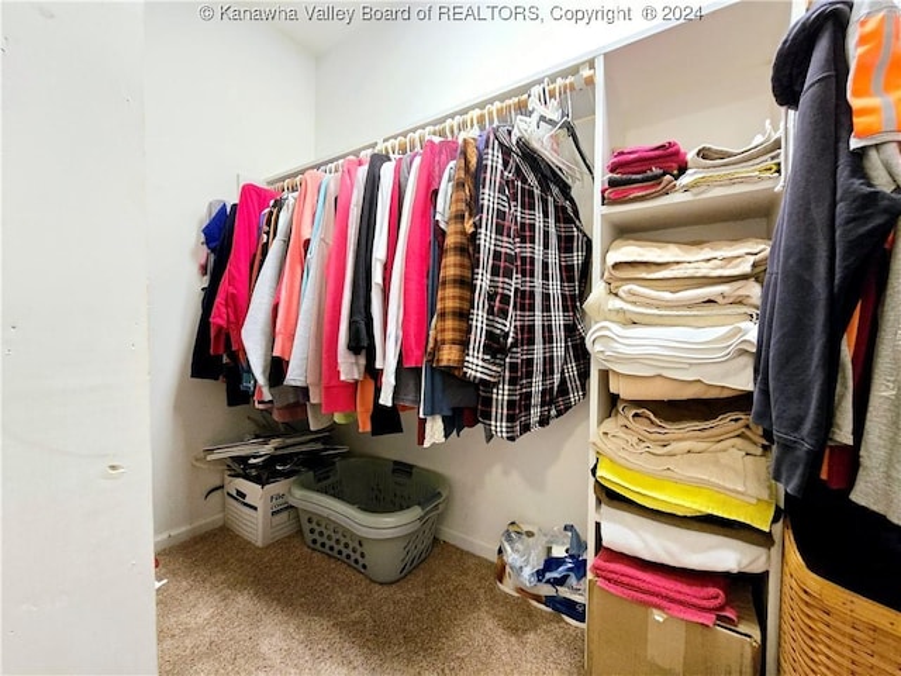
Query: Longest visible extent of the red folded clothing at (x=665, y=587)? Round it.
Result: Roughly 0.3 meters at its longest.
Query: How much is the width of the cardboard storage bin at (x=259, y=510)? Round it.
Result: About 0.3 meters.
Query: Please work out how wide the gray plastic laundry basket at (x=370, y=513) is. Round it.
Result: I'd say 0.5 meters.
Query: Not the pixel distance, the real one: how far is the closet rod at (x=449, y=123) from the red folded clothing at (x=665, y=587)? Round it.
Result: About 1.3 meters apart.
